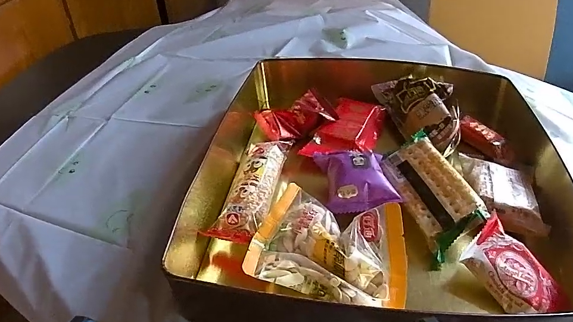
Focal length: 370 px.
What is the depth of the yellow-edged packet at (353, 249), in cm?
22.9
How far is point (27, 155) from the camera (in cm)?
39.9
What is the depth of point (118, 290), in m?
0.249
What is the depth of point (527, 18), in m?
0.678
